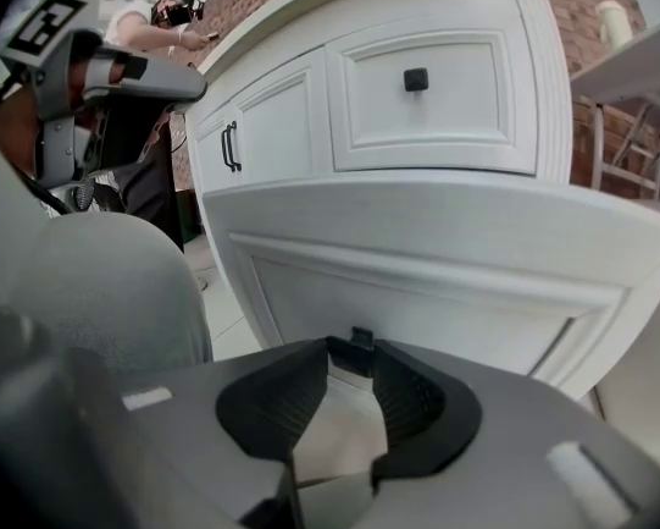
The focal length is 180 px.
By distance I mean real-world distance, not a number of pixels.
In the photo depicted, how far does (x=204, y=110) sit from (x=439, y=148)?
0.662 meters

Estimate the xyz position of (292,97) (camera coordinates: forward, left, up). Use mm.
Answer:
(257, 78, 298)

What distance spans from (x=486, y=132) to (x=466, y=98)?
50 mm

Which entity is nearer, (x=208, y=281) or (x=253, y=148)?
(x=253, y=148)

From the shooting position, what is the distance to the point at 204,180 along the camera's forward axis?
54.5cm

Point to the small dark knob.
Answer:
(361, 336)

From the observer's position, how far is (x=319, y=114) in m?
0.247

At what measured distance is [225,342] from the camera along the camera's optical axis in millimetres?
540

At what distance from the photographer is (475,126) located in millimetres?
146

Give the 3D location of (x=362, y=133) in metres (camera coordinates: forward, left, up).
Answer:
(0.228, -0.044, 0.191)

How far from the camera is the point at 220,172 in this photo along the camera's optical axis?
47.4 cm

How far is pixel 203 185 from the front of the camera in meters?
0.562

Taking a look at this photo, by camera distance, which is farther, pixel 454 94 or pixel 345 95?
pixel 345 95

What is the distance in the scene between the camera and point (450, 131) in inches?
6.52

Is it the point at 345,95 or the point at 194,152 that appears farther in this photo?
the point at 194,152

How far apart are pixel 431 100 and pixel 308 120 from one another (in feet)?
0.661

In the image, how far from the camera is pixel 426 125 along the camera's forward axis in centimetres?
17.9

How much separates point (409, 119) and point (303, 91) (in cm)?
19.5
